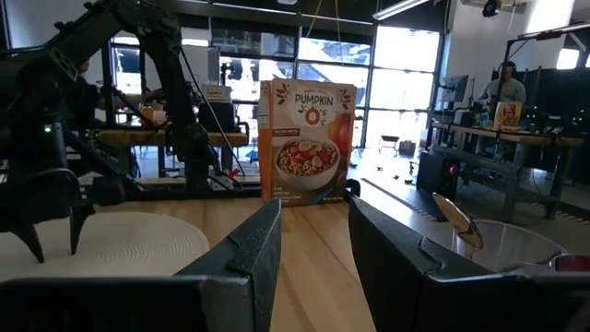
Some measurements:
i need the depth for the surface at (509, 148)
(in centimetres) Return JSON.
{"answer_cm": 289.2}

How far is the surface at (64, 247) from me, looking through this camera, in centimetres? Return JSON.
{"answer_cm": 49.2}

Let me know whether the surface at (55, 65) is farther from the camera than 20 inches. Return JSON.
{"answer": false}

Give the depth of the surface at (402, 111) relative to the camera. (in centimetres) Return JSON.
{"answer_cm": 496.9}

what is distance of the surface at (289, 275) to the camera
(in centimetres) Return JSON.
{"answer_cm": 43.7}

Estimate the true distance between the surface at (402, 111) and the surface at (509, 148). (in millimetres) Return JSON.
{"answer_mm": 2219}

